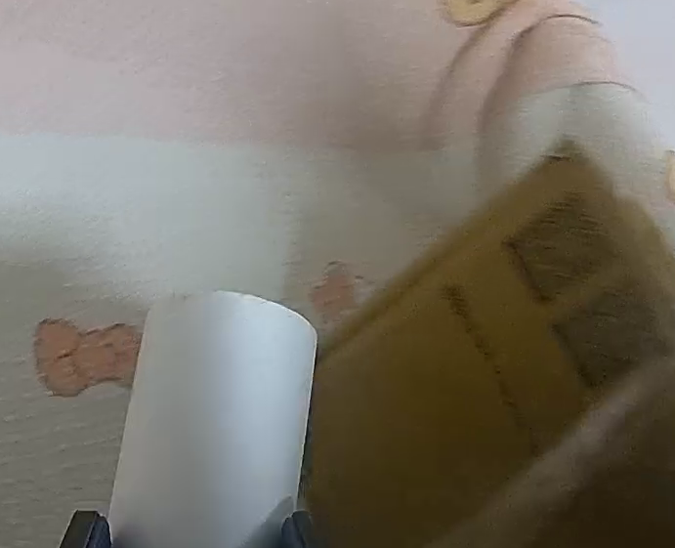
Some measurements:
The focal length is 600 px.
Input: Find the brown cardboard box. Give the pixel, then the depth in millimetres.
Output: (513, 390), 218 millimeters
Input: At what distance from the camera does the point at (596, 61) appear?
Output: 502 millimeters
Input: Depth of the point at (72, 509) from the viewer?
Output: 200 millimeters
